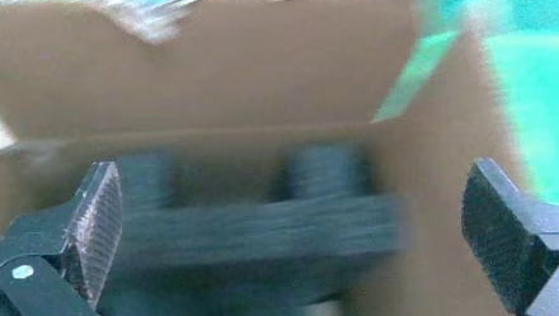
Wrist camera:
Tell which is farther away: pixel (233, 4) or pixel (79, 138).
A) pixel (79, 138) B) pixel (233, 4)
A
